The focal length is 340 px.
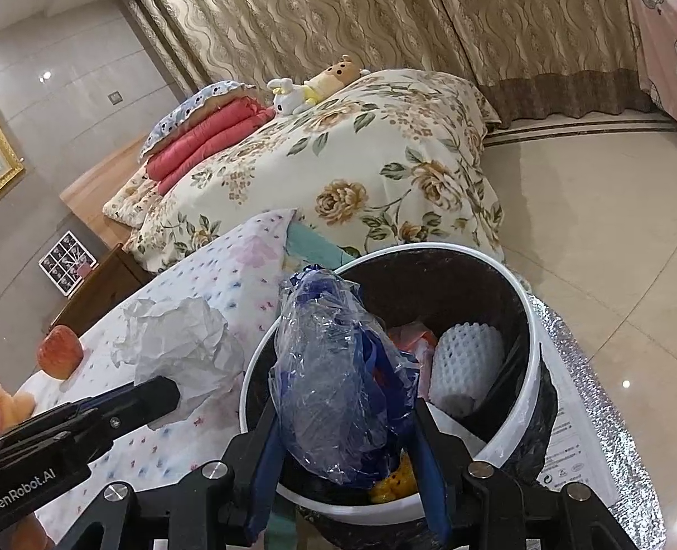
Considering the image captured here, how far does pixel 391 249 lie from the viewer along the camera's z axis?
0.27 m

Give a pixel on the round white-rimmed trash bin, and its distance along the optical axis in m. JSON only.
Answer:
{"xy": [532, 336], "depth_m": 0.154}

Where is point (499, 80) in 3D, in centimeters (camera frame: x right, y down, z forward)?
(81.4, -103.5, 142.6)

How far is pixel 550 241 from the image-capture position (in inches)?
32.26

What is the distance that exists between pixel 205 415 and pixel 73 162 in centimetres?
205.1

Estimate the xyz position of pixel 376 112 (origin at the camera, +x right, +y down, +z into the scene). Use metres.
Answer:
(0.090, -0.403, 0.777)

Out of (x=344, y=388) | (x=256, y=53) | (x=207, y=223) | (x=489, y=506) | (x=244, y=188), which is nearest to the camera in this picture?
(x=489, y=506)

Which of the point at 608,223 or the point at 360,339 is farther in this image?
the point at 608,223

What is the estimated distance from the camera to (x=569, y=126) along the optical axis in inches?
50.90

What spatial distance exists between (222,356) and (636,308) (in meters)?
0.81

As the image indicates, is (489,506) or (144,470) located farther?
(144,470)

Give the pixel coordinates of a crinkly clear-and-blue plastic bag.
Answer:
[342, 375]

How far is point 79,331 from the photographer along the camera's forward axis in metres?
1.16

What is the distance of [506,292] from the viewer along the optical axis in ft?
0.64

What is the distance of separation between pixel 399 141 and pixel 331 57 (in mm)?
1334

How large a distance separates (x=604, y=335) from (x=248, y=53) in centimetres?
221.7

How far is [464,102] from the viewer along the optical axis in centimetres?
115.1

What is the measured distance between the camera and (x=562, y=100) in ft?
4.42

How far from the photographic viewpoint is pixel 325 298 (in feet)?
0.39
